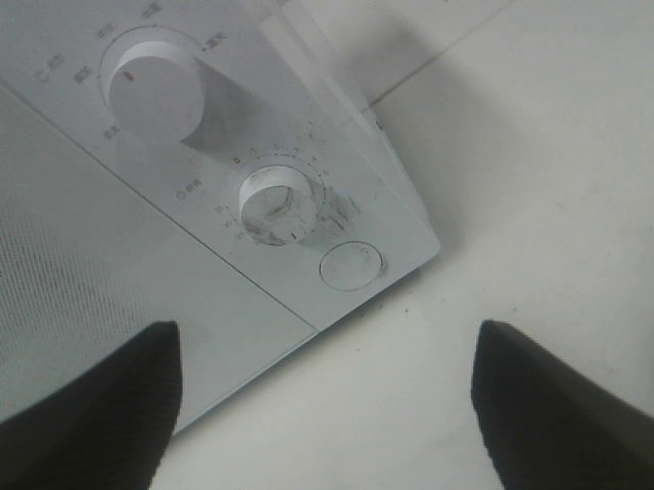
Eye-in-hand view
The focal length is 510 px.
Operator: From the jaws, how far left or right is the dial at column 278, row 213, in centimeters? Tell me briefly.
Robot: Approximately 2.0 cm left.
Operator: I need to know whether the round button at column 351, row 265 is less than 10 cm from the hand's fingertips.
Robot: no
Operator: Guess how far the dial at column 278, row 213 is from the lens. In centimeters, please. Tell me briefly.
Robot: About 23.9 cm from the camera.
